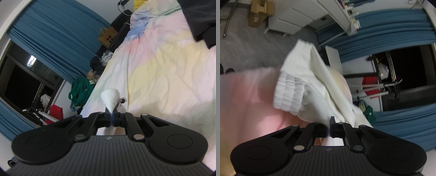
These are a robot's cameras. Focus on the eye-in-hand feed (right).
The spot at column 397, row 60 appears at a camera distance of 1.76 metres.
The distance between the lens and the spot at column 257, row 44 is 0.79 metres.
Between the spot at column 401, row 59 and the spot at column 374, row 11, the nearer to the camera turns out to be the spot at column 374, row 11.
The camera sees the spot at column 369, row 89 at a depth of 1.43 metres.
Looking through the camera, the spot at column 358, row 87 is about 1.73 metres away.
The estimated depth of the spot at column 349, row 36 from the camera is 1.77 metres.
